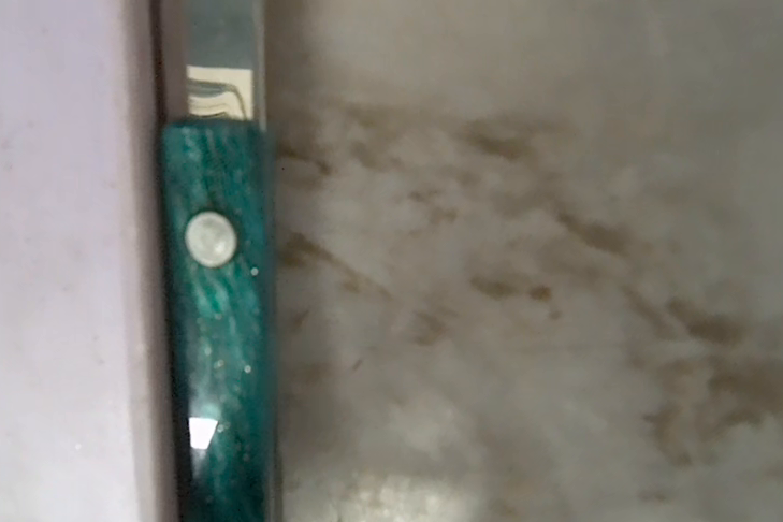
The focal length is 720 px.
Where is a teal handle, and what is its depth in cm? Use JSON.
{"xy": [216, 153], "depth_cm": 8.0}
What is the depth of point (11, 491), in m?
0.110
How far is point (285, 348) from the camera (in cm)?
9.7
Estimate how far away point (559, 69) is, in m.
0.080
